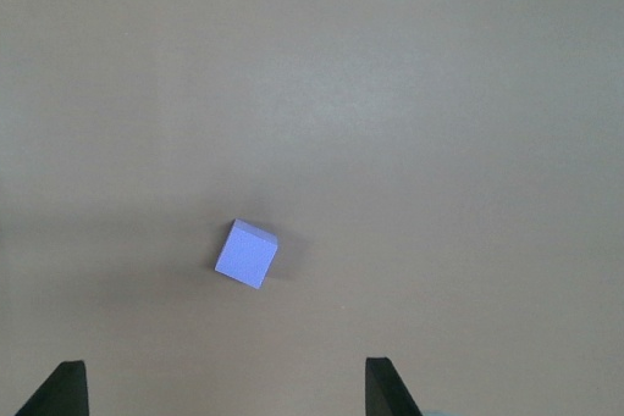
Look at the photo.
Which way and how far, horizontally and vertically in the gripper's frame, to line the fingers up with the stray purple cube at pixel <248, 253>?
Right 0.3 cm, down 5.8 cm
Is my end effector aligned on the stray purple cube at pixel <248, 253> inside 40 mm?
No
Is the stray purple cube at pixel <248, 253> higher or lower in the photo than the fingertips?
Higher
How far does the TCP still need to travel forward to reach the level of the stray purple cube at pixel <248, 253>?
41.2 cm
